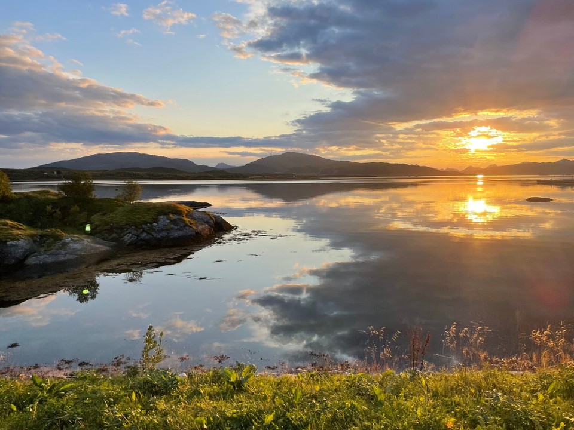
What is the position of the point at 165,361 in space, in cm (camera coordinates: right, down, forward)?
(-418, 504, 1199)

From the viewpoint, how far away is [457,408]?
7168 mm

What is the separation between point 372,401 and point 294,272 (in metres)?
15.4

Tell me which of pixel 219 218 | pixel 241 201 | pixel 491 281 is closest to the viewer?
pixel 491 281

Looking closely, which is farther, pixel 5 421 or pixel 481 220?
pixel 481 220

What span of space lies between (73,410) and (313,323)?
966 centimetres

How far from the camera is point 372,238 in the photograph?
33.6m

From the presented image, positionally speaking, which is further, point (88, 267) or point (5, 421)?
point (88, 267)

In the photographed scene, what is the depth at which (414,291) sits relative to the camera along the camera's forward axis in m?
18.7

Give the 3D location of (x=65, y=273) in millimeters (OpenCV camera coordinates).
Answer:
(-14484, 3851, 22844)

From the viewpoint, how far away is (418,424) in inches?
260

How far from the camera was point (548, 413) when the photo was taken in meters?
6.89

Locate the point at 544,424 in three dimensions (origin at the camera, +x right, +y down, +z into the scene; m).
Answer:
(4.89, 3.99, 6.64)

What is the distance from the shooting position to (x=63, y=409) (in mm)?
7465

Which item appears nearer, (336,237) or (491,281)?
(491,281)

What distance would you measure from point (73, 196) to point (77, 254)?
1373 cm

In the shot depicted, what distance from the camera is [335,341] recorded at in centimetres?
1349

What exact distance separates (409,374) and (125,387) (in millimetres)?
7631

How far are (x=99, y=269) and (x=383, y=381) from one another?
70.5ft

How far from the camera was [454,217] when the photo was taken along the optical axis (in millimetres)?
47219

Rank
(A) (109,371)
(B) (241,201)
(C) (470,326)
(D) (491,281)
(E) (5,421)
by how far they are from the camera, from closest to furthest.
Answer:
(E) (5,421) < (A) (109,371) < (C) (470,326) < (D) (491,281) < (B) (241,201)

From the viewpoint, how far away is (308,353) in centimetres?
1266

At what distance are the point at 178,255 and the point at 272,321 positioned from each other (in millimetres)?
15721
